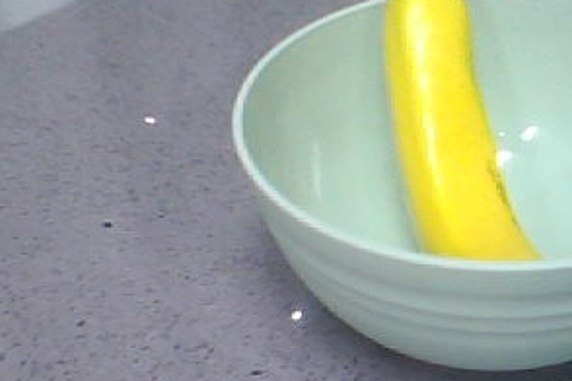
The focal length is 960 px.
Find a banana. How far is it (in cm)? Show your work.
Location: (448, 148)
Edge pixels: (393, 125), (481, 100)
Span in the image = sqrt((481 - 393)^2 + (125 - 100)^2) = 91 px
Real span: about 3.7 cm
Depth = focal length * real span / span in the image = 960 * 3.7 / 91 = 39.0 cm
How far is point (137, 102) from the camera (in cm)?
54.7
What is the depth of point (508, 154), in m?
0.443
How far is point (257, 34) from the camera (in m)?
0.606
